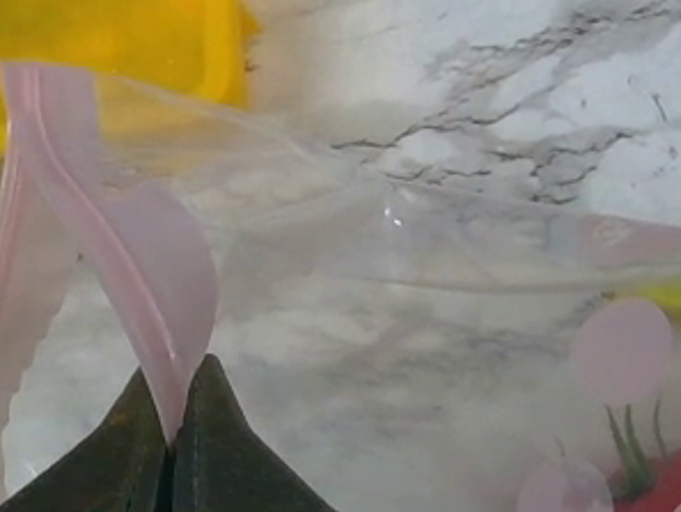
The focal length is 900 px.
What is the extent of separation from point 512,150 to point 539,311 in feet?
0.204

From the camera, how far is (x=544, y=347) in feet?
1.129

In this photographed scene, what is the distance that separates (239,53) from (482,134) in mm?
101

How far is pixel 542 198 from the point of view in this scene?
0.352m

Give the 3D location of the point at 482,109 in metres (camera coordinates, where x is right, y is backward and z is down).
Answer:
(0.054, -0.361, -0.057)

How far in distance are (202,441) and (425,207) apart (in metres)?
0.269

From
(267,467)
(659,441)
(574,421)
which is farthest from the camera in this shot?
(574,421)

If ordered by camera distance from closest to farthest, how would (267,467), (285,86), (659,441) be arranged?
(267,467), (659,441), (285,86)

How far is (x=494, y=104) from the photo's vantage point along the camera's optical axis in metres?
0.360

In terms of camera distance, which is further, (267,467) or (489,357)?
(489,357)

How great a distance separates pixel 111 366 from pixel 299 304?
0.088 metres

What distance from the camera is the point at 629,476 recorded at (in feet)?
1.013

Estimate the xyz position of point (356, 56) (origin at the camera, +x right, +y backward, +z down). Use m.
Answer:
(0.006, -0.374, -0.082)

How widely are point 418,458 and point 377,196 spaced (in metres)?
0.104

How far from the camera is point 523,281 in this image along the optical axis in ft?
1.149

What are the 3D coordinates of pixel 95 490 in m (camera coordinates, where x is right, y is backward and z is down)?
(-0.025, -0.088, 0.023)

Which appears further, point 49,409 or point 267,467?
point 49,409

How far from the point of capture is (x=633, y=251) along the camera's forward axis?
13.40 inches

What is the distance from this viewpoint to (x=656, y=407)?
0.312 m

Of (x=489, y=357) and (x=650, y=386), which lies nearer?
(x=650, y=386)

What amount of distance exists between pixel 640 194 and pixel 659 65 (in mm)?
48

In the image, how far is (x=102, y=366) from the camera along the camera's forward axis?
15.16 inches

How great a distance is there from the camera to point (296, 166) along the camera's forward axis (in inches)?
14.81
